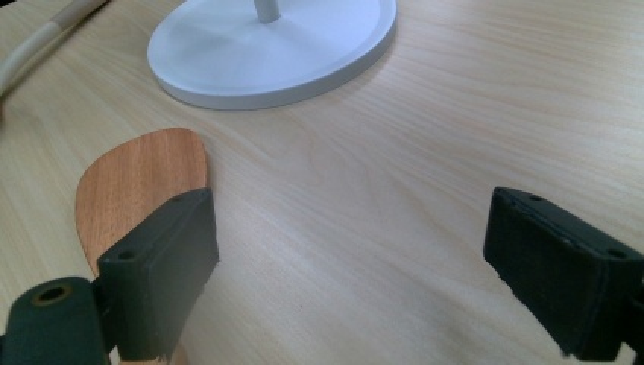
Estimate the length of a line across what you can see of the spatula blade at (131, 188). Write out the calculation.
True size ≈ 8.0 cm
Edges: (78, 231), (197, 135)
Size in the image = √((197 − 78)² + (231 − 135)²) = 153 px
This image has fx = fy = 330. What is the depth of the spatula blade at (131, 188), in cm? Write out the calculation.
Depth = focal length × true size ÷ size in the image = 330 × 8.0 ÷ 153 = 17.3 cm
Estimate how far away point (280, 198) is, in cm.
17.3
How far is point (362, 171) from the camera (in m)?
0.177
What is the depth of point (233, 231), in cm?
16.5
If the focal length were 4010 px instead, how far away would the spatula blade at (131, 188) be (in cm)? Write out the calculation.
Depth = focal length × true size ÷ size in the image = 4010 × 8.0 ÷ 153 = 209.7 cm
